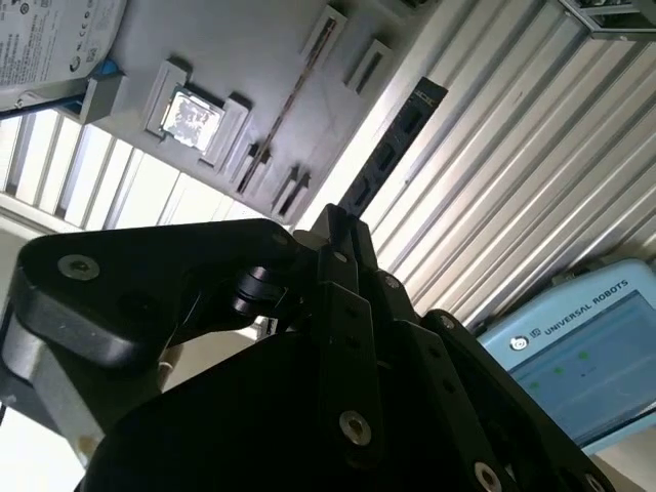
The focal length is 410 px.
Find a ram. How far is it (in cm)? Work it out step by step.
Pixel: (396, 142)
Endpoints: (348, 211), (435, 84)
Apparent size = sqrt((435 - 348)^2 + (211 - 84)^2) = 154 px
Real size ≈ 5.4 cm
Distance from the camera = focal length * real size / apparent size = 410 * 5.4 / 154 = 14.4 cm
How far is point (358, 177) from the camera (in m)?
0.156
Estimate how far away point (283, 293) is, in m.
0.109
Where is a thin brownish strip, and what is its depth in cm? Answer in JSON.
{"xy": [291, 98], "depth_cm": 29.3}
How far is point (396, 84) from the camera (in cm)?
29.6
